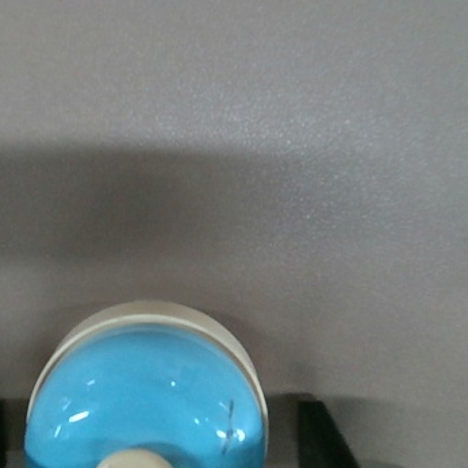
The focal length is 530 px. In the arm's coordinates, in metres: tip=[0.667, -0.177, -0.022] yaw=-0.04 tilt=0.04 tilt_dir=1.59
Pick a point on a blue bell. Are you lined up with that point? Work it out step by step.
Blue bell: at (149, 419)
Where the gripper would land: (149, 414)
Error right in the image ≈ 0.003 m
Error up in the image ≈ 0.020 m
Image right, in the arm's axes = (cos(yaw), sin(yaw)) = (cos(-0.04), sin(-0.04)) = (0.999, -0.040)
Image up, in the arm's axes = (-sin(yaw), cos(yaw)) = (0.040, 0.999)
Move = error right × image right + error up × image up = 0.003 × (0.999, -0.040) + 0.020 × (0.040, 0.999) = (0.004, 0.020) m
Target = tip + move = (0.667, -0.177) + (0.004, 0.020) = (0.671, -0.157) m
Length of the move = √(0.004² + 0.020²) = 0.02040 m
Lined up (within 0.02 m)? 0.02040 ≥ 0.02, so no
